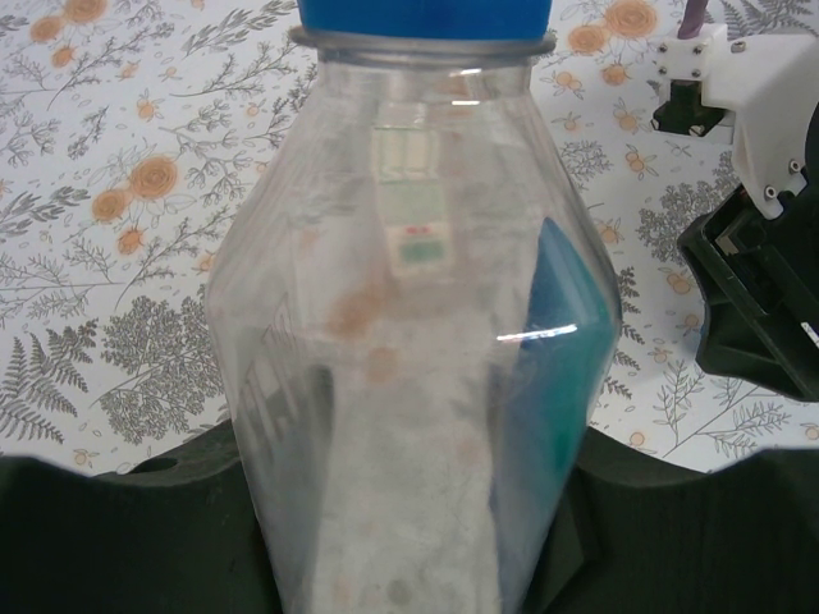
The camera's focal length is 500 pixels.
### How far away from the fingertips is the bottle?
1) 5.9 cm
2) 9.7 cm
2

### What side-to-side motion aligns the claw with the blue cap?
right by 0.4 cm

